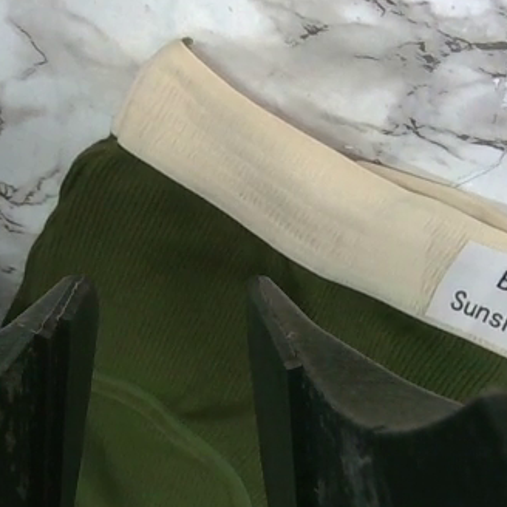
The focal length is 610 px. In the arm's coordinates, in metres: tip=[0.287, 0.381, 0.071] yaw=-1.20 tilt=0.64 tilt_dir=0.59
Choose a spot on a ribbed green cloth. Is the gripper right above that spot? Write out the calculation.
Ribbed green cloth: at (170, 495)
Where the gripper would land: (203, 234)
Gap right in the image ≈ -0.015 m
Gap up in the image ≈ -0.106 m
Image right, in the arm's axes = (cos(yaw), sin(yaw)) = (cos(-1.20), sin(-1.20)) = (0.362, -0.932)
Image up, in the arm's axes = (-sin(yaw), cos(yaw)) = (0.932, 0.362)
Move = gap right * image right + gap up * image up = -0.015 * (0.362, -0.932) + (-0.106) * (0.932, 0.362) = (-0.104, -0.024) m
Goal = tip + move = (0.287, 0.381) + (-0.104, -0.024) = (0.183, 0.357) m
Distance to move = sqrt((-0.104)^2 + (-0.024)^2) = 0.107 m
Lined up (within 0.02 m)? 0.107 >= 0.02, so no
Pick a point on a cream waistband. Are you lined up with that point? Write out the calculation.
Cream waistband: at (415, 243)
Where the gripper would land: (203, 234)
Gap right in the image ≈ 0.067 m
Gap up in the image ≈ -0.001 m
Image right, in the arm's axes = (cos(yaw), sin(yaw)) = (cos(-1.20), sin(-1.20)) = (0.362, -0.932)
Image up, in the arm's axes = (-sin(yaw), cos(yaw)) = (0.932, 0.362)
Move = gap right * image right + gap up * image up = 0.067 * (0.362, -0.932) + (-0.001) * (0.932, 0.362) = (0.023, -0.063) m
Goal = tip + move = (0.287, 0.381) + (0.023, -0.063) = (0.310, 0.318) m
Distance to move = sqrt(0.023^2 + (-0.063)^2) = 0.067 m
Lined up (within 0.02 m)? 0.067 >= 0.02, so no
